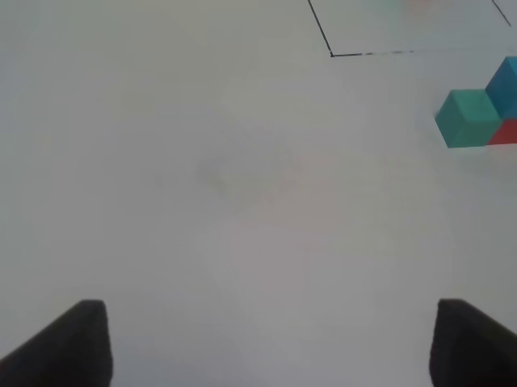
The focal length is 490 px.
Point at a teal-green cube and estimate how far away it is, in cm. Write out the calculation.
Location: (469, 120)
Opposite edges: (435, 120), (498, 116)
Apparent span = √((498 - 435)² + (120 - 116)²) = 63 px
True span ≈ 5.8 cm
Depth = focal length × true span / apparent span = 490 × 5.8 / 63 = 45.1 cm
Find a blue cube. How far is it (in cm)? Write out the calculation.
Location: (502, 89)
Opposite edges: (501, 64), (501, 117)
Apparent span = 117 - 64 = 53 px
True span ≈ 4.7 cm
Depth = focal length × true span / apparent span = 490 × 4.7 / 53 = 43.5 cm
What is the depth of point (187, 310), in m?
0.36
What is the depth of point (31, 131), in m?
0.44
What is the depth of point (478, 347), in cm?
10.1
